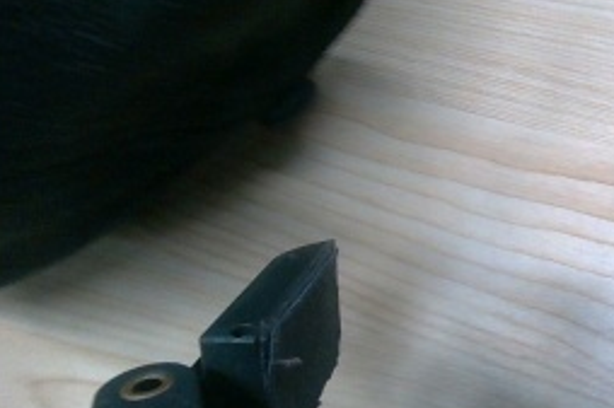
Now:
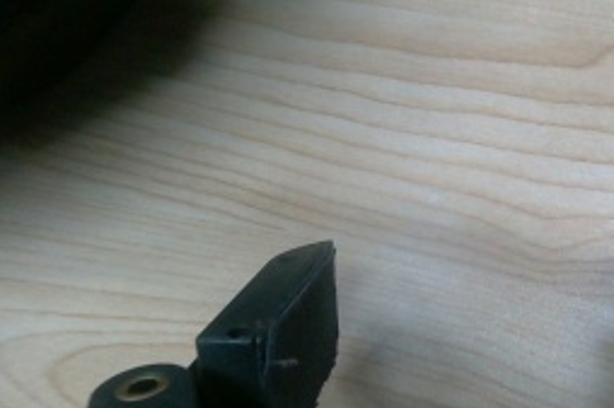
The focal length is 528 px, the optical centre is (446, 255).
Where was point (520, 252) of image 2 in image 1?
[596, 375]
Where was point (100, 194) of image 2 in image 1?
[218, 283]
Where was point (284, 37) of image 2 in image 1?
[381, 139]
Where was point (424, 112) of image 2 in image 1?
[510, 226]
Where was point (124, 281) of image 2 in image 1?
hidden
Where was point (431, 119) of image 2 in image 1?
[516, 234]
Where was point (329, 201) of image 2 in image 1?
[423, 309]
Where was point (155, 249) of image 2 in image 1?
hidden
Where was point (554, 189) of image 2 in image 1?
out of view
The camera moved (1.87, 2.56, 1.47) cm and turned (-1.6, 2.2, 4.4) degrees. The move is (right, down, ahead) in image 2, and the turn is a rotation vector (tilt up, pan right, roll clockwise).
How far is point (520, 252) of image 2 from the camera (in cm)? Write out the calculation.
Same point in image 1: (596, 375)
Lens distortion: small
With the camera's turn undone = (596, 375) rotated by (1.6, -2.2, -4.4) degrees = (582, 348)
Shift in y = 348 - 252 = 96 px
Pixels from centre = 348 - 255 = 93 px
Depth = (focal length × move down - pixels from centre × move ahead) / shift = (528 × 2.56 - 93 × 1.47) / 96 = (1351.68 - 136.71) / 96 = 1214.97 / 96 = 12.7 cm
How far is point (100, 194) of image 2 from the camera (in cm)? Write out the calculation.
Same point in image 1: (218, 283)
Lens distortion: small
With the camera's turn undone = (218, 283) rotated by (1.6, -2.2, -4.4) degrees = (196, 287)
Shift in x = 196 - 100 = 96 px
Pixels from centre = 196 - 446 = -250 px
Depth = (focal length × move right - pixels from centre × move ahead) / shift = (528 × 1.87 - (-250) × 1.47) / 96 = (987.36 - (-367.5)) / 96 = 1354.86 / 96 = 14.1 cm
